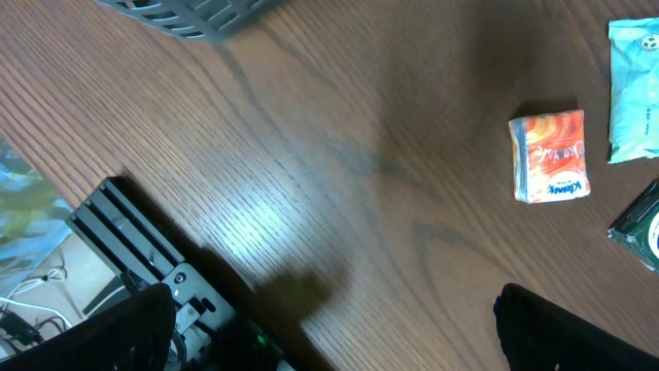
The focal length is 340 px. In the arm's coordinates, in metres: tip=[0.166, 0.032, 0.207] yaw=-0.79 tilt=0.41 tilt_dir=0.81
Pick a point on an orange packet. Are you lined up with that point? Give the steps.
Orange packet: pixel (548, 134)
Spot straight below the gripper: (334, 210)
Error right in the picture ≈ 0.173 m
Error up in the picture ≈ 0.068 m
Picture right, in the arm's axes = (cos(yaw), sin(yaw)) = (cos(-0.79), sin(-0.79)) = (0.704, -0.710)
Picture up, in the arm's axes = (-sin(yaw), cos(yaw)) = (0.710, 0.704)
Move = error right · picture right + error up · picture up = 0.173 · (0.704, -0.710) + 0.068 · (0.710, 0.704) = (0.170, -0.075) m
New position = tip + move = (0.166, 0.032) + (0.170, -0.075) = (0.336, -0.043) m
Length of the move = √(0.170² + (-0.075)²) = 0.186 m
Lined up (within 0.02 m)? 0.186 ≥ 0.02, so no
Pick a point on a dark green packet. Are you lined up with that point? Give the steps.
Dark green packet: pixel (634, 227)
Spot straight below the gripper: (334, 210)
Error right in the picture ≈ 0.260 m
Error up in the picture ≈ -0.010 m
Picture right, in the arm's axes = (cos(yaw), sin(yaw)) = (cos(-0.79), sin(-0.79)) = (0.704, -0.710)
Picture up, in the arm's axes = (-sin(yaw), cos(yaw)) = (0.710, 0.704)
Move = error right · picture right + error up · picture up = 0.260 · (0.704, -0.710) + (-0.010) · (0.710, 0.704) = (0.176, -0.192) m
New position = tip + move = (0.166, 0.032) + (0.176, -0.192) = (0.342, -0.160) m
Length of the move = √(0.176² + (-0.192)²) = 0.260 m
Lined up (within 0.02 m)? 0.260 ≥ 0.02, so no
